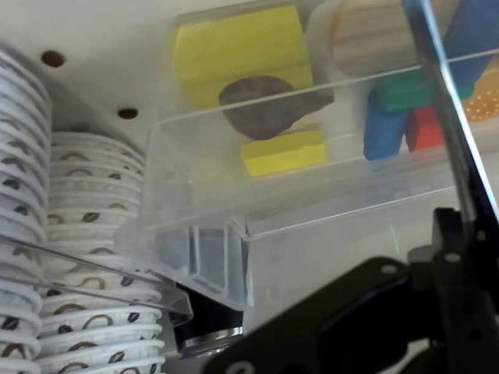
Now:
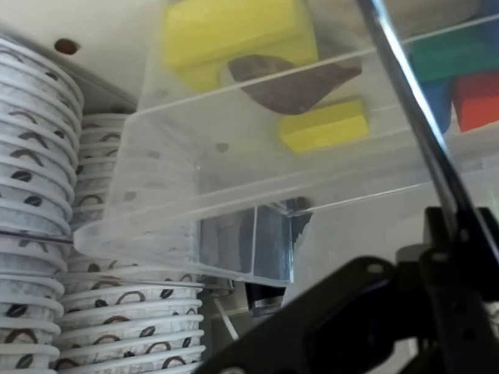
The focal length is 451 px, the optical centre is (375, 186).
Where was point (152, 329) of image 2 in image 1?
[121, 354]
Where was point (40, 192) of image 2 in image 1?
[28, 202]
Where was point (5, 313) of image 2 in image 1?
[1, 326]
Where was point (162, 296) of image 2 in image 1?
[129, 319]
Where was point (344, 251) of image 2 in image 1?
[298, 274]
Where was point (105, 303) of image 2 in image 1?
[70, 329]
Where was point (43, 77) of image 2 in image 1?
[26, 87]
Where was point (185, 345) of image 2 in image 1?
[152, 371]
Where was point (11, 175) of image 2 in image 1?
[3, 183]
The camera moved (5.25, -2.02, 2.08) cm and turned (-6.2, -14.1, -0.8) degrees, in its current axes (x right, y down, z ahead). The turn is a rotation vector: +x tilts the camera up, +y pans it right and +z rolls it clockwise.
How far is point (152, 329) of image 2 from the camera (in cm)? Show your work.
In image 1: (121, 354)
Lens distortion: small
With the camera's turn undone = (121, 354) rotated by (6.2, 14.1, 0.8) degrees = (255, 285)
Shift in x = 255 - 152 = 103 px
Pixels from centre = 255 - 375 = -120 px
Depth = (focal length * move right - pixels from centre * move ahead) / shift = (451 * 5.25 - (-120) * 2.08) / 103 = (2367.75 - (-249.6)) / 103 = 2617.35 / 103 = 25.4 cm
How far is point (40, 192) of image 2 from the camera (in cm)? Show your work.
In image 1: (28, 202)
Lens distortion: small
With the camera's turn undone = (28, 202) rotated by (6.2, 14.1, 0.8) degrees = (179, 151)
Shift in x = 179 - 40 = 139 px
Pixels from centre = 179 - 375 = -196 px
Depth = (focal length * move right - pixels from centre * move ahead) / shift = (451 * 5.25 - (-196) * 2.08) / 139 = (2367.75 - (-407.68)) / 139 = 2775.43 / 139 = 20.0 cm
